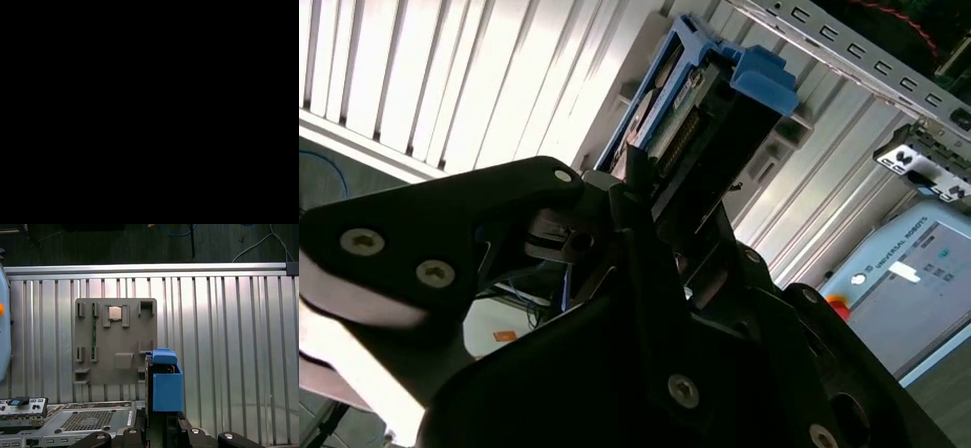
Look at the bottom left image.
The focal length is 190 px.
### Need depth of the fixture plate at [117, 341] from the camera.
about 46.1cm

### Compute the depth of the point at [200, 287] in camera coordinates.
about 48.2cm

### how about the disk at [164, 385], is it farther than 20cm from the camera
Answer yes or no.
no

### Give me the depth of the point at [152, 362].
about 13.2cm

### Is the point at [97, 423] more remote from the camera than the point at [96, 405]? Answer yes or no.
no

